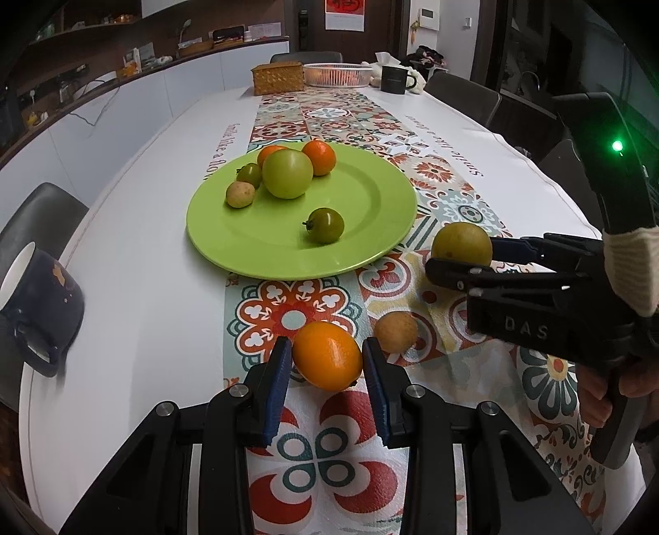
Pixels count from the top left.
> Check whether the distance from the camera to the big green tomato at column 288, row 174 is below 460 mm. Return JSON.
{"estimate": true}
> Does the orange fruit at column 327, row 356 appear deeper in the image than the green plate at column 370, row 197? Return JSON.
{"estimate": false}
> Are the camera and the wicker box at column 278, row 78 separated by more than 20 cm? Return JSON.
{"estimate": true}
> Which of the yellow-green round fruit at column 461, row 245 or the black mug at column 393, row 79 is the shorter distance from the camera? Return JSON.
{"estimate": "yellow-green round fruit"}
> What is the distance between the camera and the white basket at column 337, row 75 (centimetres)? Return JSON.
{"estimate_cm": 60.7}
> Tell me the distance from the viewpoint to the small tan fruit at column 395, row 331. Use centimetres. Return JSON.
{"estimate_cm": 13.7}
